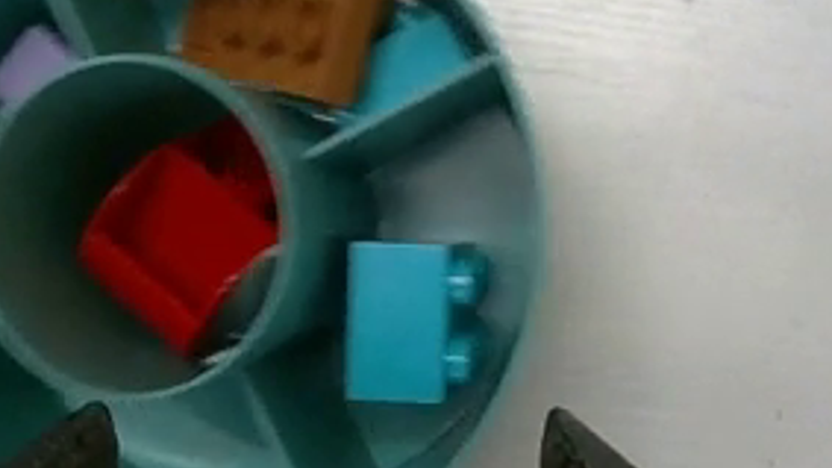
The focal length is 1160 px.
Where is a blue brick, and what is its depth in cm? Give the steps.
Pixel: (413, 337)
Opposite edges: (412, 400), (418, 244)
Size in pixels = √((418 − 412)² + (400 − 244)²) = 156 px
True size ≈ 3.1 cm
Distance from the camera = focal length × true size / size in pixels = 1160 × 3.1 / 156 = 23.1 cm
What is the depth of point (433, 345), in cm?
22.6
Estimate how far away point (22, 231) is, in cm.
22.5
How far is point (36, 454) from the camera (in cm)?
12.5
